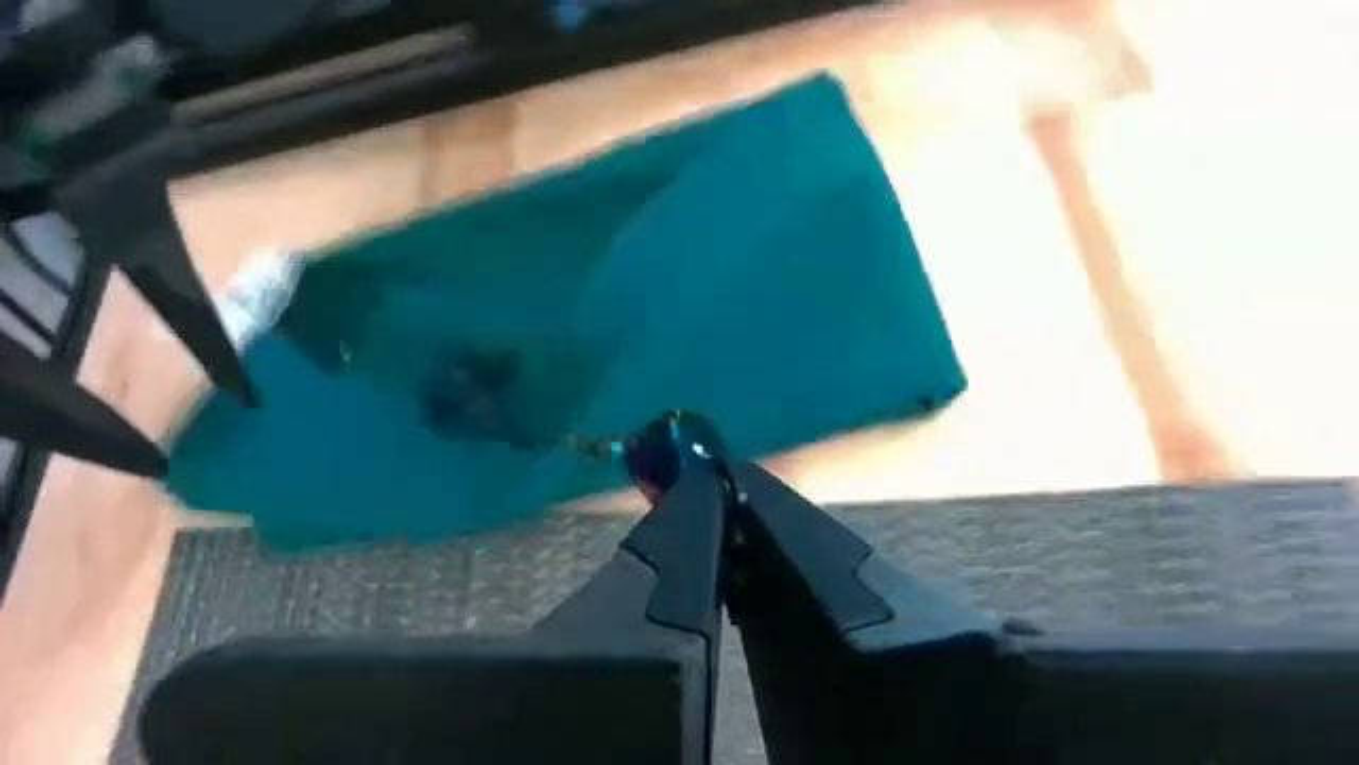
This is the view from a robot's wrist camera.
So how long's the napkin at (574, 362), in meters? about 0.282 m
